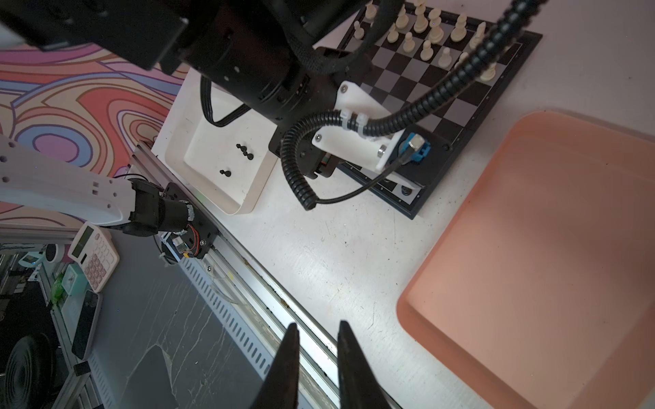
I'm trying to tell which is farther from the camera, point [89, 90] or the pink tray at pixel [531, 248]. Point [89, 90]
Assess if point [353, 263] is at a larger distance from the camera than point [343, 104]. Yes
Judging from the image, how far is point [351, 107] from the pink tray at pixel [531, 248] (inches)? 10.1 inches
What's the depth to point [351, 107] (inches)? 6.9 inches
From this vantage point, how far off is point [586, 84] (inches)? 10.2 inches
What's the depth to point [468, 204] (inches)? 11.4 inches
What depth does the camera see point [588, 324] at (inches)? 9.1 inches
